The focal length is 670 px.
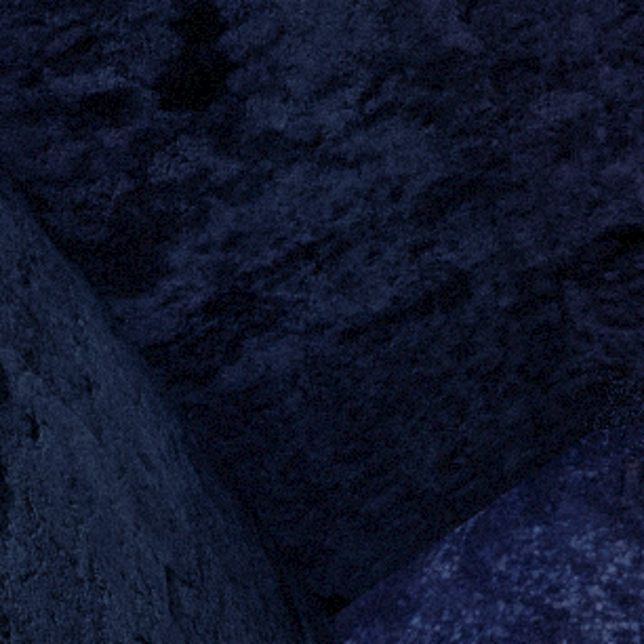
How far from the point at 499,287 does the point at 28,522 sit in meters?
2.73

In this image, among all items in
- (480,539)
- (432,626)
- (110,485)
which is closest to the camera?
(110,485)

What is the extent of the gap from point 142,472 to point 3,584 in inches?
40.4

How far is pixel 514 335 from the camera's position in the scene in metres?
3.76

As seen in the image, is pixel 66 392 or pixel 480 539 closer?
pixel 66 392

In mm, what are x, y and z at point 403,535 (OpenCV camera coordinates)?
(495, 1189, 4011)

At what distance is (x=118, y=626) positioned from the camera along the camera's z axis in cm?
154

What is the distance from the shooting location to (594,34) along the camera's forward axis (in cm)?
279

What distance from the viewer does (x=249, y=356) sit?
3.41 meters

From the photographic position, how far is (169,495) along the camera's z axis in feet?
7.89

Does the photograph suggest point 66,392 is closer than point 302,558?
Yes

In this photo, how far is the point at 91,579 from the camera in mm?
1544

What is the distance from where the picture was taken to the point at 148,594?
1.78 m

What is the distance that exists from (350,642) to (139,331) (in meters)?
2.02

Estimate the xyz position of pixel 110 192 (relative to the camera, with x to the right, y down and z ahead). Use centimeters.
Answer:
(-87, -57, 300)

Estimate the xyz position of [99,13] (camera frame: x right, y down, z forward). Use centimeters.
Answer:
(-88, -125, 275)

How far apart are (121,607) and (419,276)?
2260mm

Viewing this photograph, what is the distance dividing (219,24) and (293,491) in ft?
7.65

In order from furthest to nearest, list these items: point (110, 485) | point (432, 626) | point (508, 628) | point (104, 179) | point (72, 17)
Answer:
point (432, 626) → point (508, 628) → point (104, 179) → point (72, 17) → point (110, 485)

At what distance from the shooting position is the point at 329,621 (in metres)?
3.87

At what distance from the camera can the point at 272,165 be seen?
3.11m

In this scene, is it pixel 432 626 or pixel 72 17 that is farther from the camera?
pixel 432 626

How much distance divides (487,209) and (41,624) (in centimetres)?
277
